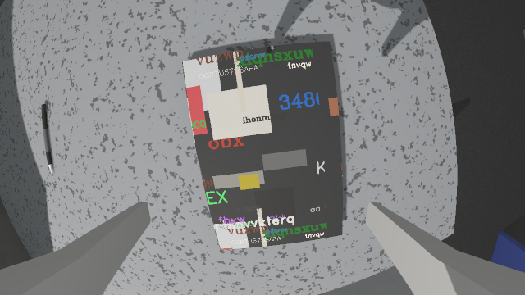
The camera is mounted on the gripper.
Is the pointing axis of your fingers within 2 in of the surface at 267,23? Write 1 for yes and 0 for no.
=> 0
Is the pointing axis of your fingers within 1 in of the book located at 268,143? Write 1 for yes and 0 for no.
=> 1
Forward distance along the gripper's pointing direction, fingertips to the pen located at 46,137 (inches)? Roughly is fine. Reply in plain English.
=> Along where the gripper points, the separation between its tips and the pen located at 46,137 is 5 in.
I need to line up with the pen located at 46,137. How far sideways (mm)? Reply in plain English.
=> Relative to the jaws, the side-to-side position of the pen located at 46,137 is 307 mm left.
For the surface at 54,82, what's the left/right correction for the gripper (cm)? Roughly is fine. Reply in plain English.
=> Laterally, the surface at 54,82 lies away from the gripper tips by 28 cm left.
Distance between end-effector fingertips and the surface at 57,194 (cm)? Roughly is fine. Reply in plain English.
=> Straight-line range from the fingertips to the surface at 57,194: 36 cm.
